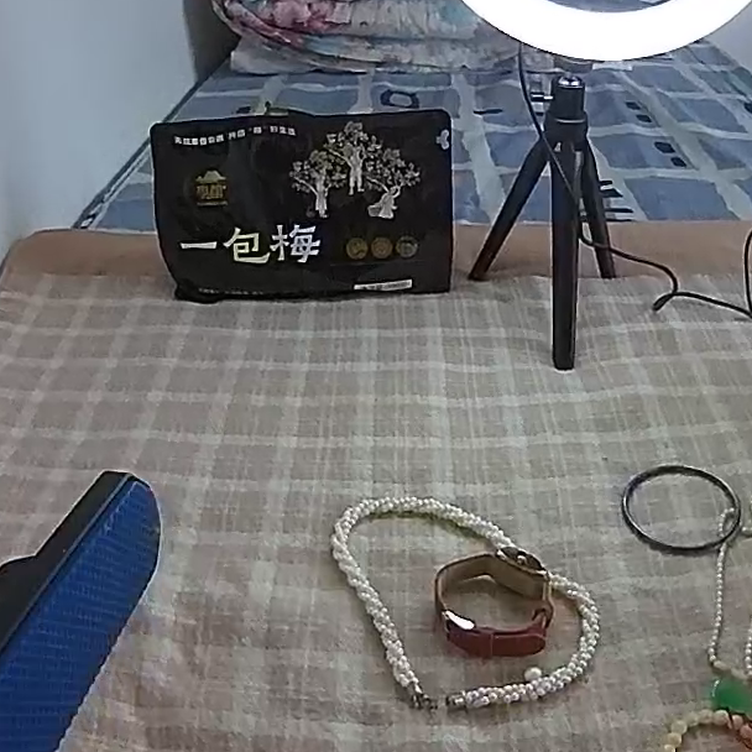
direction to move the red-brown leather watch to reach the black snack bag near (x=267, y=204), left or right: left
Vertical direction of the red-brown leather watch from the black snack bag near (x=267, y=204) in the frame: down
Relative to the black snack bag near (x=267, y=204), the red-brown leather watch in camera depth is closer.
